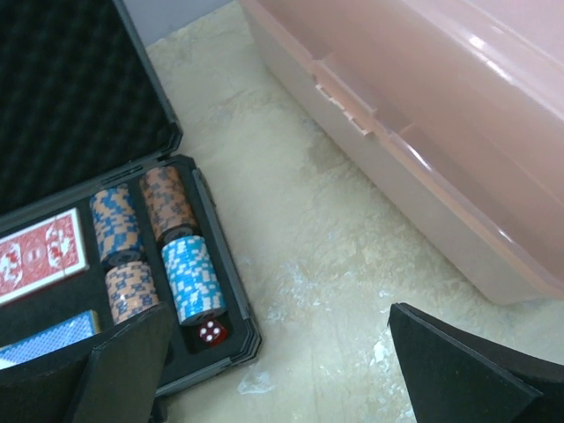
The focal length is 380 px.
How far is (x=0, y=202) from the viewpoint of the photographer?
0.39 m

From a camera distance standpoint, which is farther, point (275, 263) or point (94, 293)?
point (275, 263)

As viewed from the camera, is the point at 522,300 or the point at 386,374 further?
the point at 386,374

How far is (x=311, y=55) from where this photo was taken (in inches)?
12.87

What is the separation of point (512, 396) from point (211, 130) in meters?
0.43

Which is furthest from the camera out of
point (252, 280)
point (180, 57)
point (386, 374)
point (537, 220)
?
point (180, 57)

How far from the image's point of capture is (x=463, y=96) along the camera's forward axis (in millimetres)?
228

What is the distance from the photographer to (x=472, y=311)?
0.34 m

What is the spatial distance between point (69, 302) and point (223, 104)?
11.07 inches

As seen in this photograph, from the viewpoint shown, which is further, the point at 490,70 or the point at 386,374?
the point at 386,374

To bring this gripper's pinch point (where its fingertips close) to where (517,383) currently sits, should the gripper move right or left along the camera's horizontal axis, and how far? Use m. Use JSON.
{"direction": "right", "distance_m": 0.043}

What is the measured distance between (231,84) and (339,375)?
36.4 centimetres

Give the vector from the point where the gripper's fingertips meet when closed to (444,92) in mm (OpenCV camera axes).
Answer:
(103, -113, 94)

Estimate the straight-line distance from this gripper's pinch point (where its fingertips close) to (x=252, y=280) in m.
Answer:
0.24

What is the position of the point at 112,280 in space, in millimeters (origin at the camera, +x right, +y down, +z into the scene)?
(-142, 58, 320)

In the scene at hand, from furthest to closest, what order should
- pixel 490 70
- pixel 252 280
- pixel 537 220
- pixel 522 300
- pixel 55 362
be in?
pixel 252 280, pixel 522 300, pixel 537 220, pixel 490 70, pixel 55 362

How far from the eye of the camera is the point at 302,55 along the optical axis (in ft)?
1.10

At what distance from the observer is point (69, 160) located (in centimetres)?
38.8

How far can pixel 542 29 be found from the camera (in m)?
0.19

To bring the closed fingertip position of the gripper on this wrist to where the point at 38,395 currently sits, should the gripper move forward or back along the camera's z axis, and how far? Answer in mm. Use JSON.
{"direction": "back", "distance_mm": 81}

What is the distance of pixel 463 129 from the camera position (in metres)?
0.25

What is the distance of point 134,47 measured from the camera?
0.36 m

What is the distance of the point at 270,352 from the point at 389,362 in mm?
107

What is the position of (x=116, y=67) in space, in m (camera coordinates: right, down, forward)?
(-0.158, -0.138, 0.368)

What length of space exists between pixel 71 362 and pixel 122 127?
1.152ft

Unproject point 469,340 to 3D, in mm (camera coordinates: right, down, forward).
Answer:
(48, 33, 96)

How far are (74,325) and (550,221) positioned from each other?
0.36m
